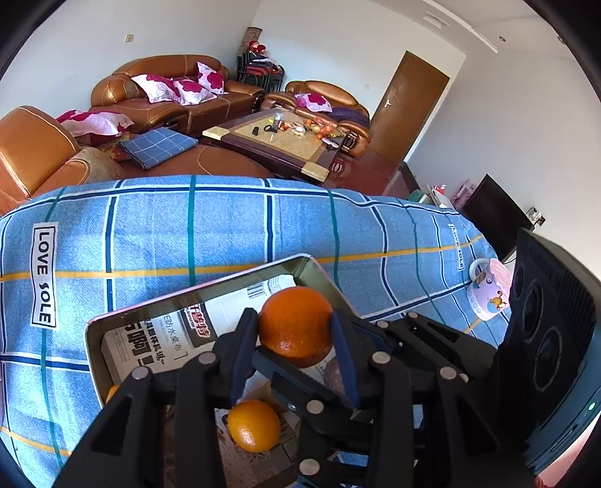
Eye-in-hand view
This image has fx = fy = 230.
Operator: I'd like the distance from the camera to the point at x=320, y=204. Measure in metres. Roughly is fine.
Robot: 0.25 metres
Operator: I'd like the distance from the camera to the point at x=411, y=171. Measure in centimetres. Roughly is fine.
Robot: 336 centimetres
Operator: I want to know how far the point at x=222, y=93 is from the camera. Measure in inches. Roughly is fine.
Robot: 82 inches
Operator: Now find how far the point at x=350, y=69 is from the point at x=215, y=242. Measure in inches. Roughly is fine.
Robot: 161 inches
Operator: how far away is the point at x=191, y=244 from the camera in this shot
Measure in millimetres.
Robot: 188 millimetres
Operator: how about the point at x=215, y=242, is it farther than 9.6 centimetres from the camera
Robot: Yes
